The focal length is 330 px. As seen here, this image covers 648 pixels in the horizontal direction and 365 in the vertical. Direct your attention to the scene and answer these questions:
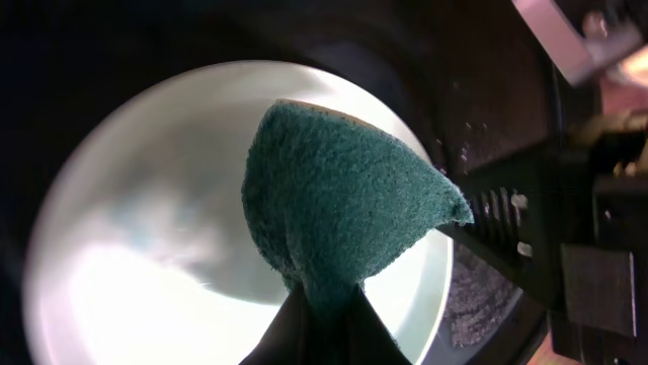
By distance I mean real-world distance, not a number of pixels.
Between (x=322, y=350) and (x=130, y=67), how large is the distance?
138 millimetres

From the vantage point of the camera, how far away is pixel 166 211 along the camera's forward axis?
0.485 feet

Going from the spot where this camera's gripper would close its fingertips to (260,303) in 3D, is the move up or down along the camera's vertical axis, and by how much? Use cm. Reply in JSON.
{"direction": "down", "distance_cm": 2.6}

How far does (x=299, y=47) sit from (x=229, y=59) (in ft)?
0.12

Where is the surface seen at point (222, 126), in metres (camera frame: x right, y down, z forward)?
(-0.049, -0.027, 0.155)

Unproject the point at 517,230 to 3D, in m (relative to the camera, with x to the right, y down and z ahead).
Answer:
(0.077, 0.019, 0.131)

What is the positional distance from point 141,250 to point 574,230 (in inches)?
6.74

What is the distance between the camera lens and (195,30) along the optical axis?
15.1 centimetres

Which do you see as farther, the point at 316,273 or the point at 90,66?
the point at 90,66

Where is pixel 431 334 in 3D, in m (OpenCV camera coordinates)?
(0.064, 0.091, 0.199)

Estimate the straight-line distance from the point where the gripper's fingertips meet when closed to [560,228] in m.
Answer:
0.09

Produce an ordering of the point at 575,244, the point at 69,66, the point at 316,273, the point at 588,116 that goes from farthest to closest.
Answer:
the point at 588,116
the point at 69,66
the point at 575,244
the point at 316,273

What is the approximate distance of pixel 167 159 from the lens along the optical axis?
0.15 meters

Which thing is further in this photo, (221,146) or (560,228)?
(221,146)

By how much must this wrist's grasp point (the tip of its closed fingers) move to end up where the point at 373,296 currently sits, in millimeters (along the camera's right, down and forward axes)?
(27, 30, 91)

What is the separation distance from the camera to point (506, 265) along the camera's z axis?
139 millimetres

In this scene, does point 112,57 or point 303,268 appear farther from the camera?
point 112,57

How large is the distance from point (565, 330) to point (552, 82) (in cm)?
19.5

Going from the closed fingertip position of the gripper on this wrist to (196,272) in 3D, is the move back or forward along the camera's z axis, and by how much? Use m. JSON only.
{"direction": "forward", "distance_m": 0.058}

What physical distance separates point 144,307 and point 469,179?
15.7cm

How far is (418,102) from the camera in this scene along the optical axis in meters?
0.20

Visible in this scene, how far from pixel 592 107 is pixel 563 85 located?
0.04m

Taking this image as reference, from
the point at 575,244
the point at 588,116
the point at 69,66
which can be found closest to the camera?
the point at 575,244

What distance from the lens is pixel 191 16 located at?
15.0 cm

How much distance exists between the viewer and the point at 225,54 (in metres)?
0.16

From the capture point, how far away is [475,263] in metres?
0.21

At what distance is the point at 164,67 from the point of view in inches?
5.77
